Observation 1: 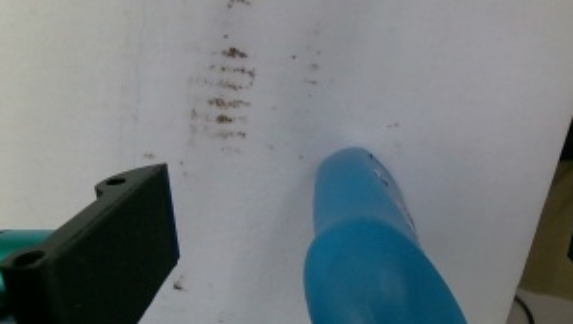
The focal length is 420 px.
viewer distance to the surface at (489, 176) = 28.7 cm.
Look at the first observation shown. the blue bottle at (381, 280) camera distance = 13.8 cm.
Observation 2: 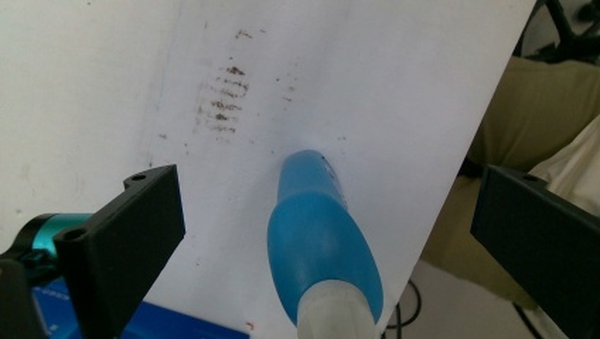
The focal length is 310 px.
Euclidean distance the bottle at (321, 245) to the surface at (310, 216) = 1.5 cm.
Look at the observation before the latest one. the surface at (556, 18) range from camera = 26.1 cm.
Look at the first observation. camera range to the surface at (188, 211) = 31.7 cm.
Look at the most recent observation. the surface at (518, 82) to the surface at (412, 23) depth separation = 12.8 cm.
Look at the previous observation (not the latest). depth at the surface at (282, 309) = 32.7 cm.
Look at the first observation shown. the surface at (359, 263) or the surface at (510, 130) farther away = The surface at (510, 130).
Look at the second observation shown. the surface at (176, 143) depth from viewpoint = 30.1 cm.
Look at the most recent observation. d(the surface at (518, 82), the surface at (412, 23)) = 22.9 cm.
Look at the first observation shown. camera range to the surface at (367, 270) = 14.1 cm.
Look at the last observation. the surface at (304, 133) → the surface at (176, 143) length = 12.7 cm.
